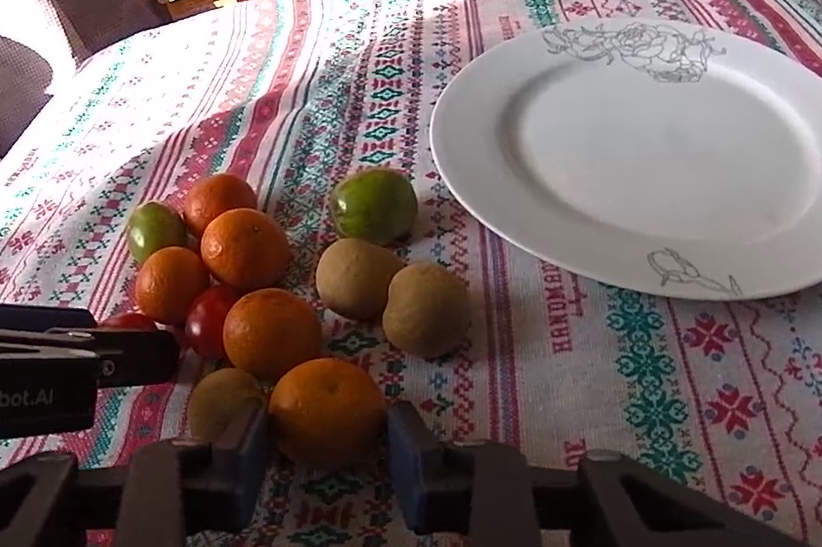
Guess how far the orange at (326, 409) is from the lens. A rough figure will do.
15 cm
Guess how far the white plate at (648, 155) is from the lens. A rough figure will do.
23 cm
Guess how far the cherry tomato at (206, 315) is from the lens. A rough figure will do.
21 cm
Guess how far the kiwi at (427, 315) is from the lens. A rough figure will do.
18 cm
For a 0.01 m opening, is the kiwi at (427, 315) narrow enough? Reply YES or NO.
NO
